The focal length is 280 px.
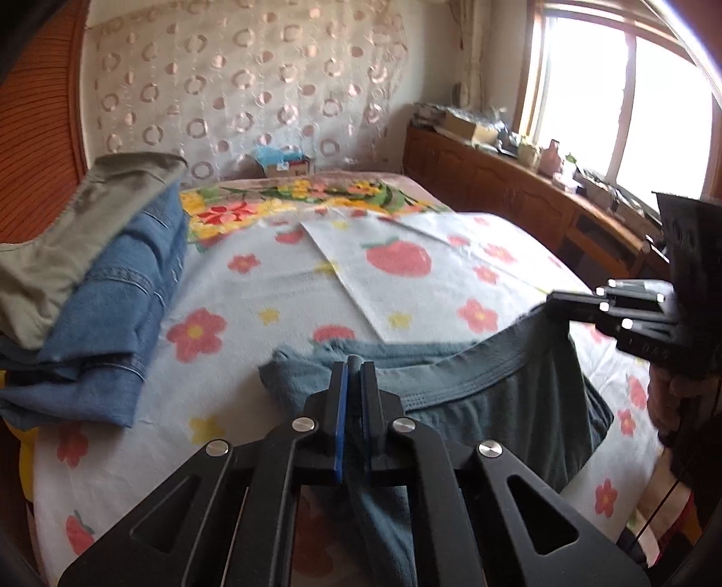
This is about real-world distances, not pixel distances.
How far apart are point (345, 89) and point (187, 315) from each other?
203.0cm

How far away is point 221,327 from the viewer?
8.31 inches

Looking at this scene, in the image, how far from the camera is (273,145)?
1661 millimetres

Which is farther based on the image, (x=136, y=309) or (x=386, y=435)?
(x=136, y=309)

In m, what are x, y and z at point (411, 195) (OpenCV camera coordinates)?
(0.273, -0.523, 1.244)

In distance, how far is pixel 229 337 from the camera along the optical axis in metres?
0.20

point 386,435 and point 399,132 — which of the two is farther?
point 399,132

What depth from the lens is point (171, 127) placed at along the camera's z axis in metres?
1.25

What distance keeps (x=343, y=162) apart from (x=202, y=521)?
219.5cm

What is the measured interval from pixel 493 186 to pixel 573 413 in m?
1.60

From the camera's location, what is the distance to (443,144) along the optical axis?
1633mm

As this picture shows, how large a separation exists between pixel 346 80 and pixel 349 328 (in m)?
2.04

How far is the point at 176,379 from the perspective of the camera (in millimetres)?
170

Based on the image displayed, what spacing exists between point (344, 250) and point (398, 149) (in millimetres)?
2129

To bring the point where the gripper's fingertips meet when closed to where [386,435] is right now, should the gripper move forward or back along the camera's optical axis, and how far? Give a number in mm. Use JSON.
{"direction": "back", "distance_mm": 56}

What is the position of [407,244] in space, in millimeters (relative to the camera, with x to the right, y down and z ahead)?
(64, -73, 330)

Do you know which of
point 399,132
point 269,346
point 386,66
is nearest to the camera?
point 269,346

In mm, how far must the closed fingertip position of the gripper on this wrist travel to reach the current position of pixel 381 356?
71

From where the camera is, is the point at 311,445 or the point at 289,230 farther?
the point at 289,230

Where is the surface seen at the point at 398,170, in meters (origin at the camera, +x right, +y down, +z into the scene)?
(0.374, -1.128, 2.135)

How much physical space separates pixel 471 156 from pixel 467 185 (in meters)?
0.20

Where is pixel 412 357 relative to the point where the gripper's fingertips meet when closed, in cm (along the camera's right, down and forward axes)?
(4.3, 0.3, 7.1)

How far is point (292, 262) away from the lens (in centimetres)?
28.5

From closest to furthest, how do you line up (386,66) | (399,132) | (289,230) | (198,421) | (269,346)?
1. (198,421)
2. (269,346)
3. (289,230)
4. (386,66)
5. (399,132)

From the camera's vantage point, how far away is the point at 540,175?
1.18m

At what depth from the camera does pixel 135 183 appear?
0.17 m

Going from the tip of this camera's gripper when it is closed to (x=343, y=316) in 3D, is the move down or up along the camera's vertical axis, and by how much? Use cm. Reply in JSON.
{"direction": "up", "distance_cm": 2.5}
